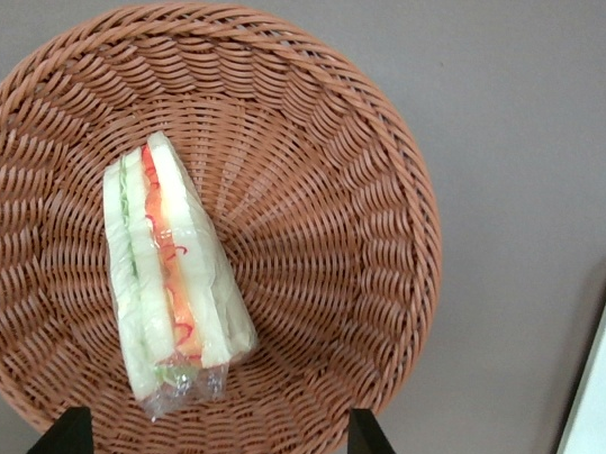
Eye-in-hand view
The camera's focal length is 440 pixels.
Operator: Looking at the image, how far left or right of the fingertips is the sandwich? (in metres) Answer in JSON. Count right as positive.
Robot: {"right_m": -0.026}
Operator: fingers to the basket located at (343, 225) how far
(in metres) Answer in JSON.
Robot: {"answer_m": 0.168}
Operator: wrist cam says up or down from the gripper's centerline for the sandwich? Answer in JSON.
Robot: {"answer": "up"}
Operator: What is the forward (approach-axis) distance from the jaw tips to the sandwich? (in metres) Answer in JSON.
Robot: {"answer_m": 0.054}
